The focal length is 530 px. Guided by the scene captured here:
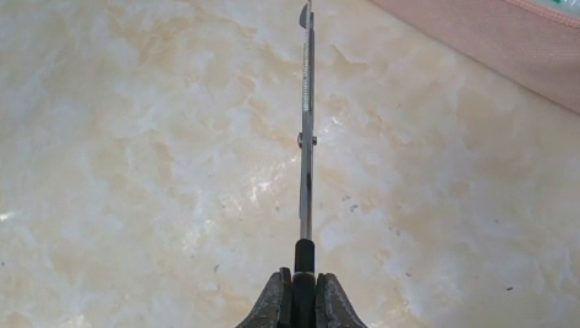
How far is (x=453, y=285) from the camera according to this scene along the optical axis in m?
0.25

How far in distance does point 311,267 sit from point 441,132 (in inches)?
6.30

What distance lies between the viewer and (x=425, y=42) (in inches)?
11.69

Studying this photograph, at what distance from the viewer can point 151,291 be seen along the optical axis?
12.65 inches

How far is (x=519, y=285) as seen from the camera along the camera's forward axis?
242mm

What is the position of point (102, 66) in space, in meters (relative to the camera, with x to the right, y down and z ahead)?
(-0.132, -0.068, 0.389)

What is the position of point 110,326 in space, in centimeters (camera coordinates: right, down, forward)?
(-11.1, 10.1, 32.6)

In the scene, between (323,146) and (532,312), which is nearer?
(532,312)

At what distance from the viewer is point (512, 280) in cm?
24.3

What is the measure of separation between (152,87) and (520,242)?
0.824 feet

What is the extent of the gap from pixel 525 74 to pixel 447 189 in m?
0.07

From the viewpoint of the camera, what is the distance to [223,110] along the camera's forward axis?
33.7 cm

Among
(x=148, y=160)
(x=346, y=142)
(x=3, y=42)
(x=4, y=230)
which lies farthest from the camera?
(x=3, y=42)

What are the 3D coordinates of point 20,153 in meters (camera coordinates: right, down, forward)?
(-0.196, -0.007, 0.398)

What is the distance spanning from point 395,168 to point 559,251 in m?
0.09

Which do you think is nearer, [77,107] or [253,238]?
[253,238]

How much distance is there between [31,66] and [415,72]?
0.962ft

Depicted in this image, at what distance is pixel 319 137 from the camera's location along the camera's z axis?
1.002ft

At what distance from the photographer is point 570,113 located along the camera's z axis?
0.26 meters

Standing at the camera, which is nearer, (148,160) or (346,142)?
(346,142)

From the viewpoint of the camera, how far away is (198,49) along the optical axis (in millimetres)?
359

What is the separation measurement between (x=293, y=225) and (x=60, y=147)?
191 mm

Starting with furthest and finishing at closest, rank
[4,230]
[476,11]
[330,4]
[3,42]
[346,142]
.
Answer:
[3,42] > [4,230] > [330,4] > [346,142] > [476,11]
